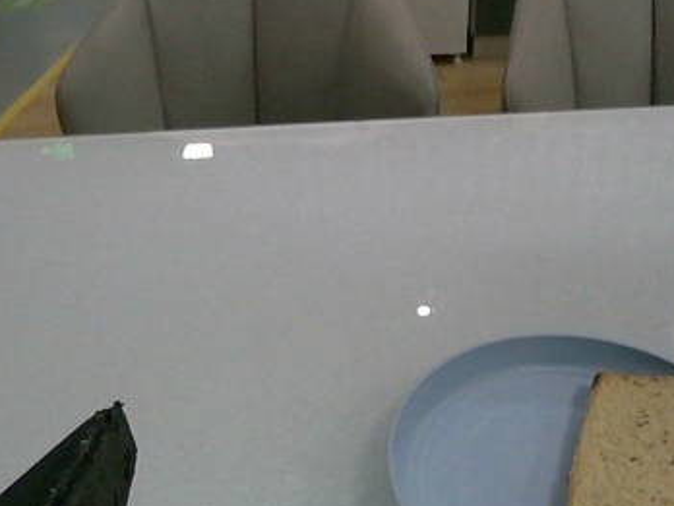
**Question:** Give the 3D distance separating the spot at [144, 20] and the white table at [219, 262]. Give it in centimeters. Answer in a sentence.
**Answer:** distance from the spot at [144, 20] to the white table at [219, 262] is roughly 53.2 cm

**Question:** Tell which is farther away: the plate at [489, 483] or the spot at [465, 138]. Answer in a sentence.
**Answer:** In this photo, of the plate at [489, 483] and the spot at [465, 138], the more distant one is the spot at [465, 138].

**Question:** Which is nearer to us in this shot, the spot at [372, 344] or the white table at [219, 262]? Answer in a sentence.
**Answer:** Checking the spot at [372, 344] against the white table at [219, 262], the one with less depth is the spot at [372, 344].

